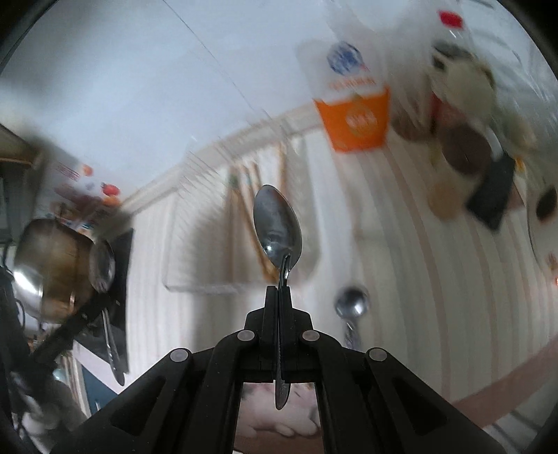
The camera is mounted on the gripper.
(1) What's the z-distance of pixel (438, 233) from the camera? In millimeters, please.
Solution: roughly 218 millimeters
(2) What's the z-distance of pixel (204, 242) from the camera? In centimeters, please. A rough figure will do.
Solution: roughly 37 centimeters
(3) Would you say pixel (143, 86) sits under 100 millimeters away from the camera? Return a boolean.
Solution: false
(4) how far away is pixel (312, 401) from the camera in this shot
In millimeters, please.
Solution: roughly 213 millimeters
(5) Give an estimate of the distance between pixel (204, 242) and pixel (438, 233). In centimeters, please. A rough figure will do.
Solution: roughly 37 centimeters
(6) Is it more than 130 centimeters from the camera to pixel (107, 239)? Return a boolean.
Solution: false
